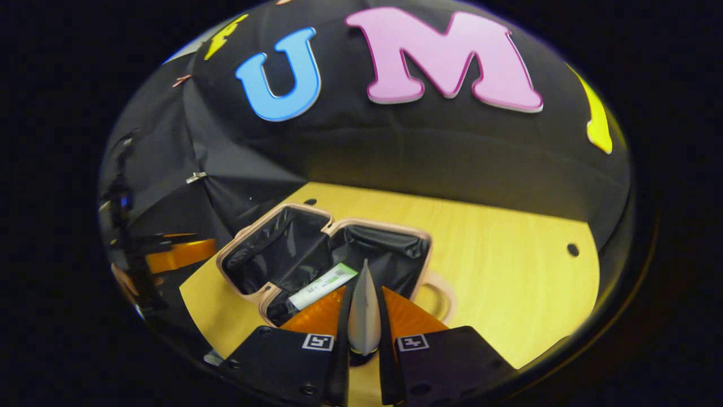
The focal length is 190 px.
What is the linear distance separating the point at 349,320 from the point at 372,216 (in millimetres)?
436

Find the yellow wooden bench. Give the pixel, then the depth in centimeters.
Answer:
[509,271], 26.9 centimeters

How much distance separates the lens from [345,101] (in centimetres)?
34.8

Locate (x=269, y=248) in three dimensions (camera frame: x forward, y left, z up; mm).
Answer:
(396, 229, -111)

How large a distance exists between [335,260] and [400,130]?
359 millimetres

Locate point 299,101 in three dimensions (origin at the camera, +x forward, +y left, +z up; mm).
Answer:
(376, 163, 316)

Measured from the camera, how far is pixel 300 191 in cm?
72.8

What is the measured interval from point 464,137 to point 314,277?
454mm

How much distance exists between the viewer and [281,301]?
10.85 inches

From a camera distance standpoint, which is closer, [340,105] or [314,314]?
[314,314]

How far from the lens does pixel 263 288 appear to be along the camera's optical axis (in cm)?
27.1

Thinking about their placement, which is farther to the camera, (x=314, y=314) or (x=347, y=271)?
(x=347, y=271)

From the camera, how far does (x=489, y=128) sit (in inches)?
10.45

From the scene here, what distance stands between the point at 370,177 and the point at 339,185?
0.187 metres

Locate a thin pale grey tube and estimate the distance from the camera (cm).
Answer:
(364, 306), 9.7 cm

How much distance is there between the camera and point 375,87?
298mm

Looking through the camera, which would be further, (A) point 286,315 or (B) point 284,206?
(B) point 284,206

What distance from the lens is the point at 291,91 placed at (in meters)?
0.356

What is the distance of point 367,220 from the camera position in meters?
0.397
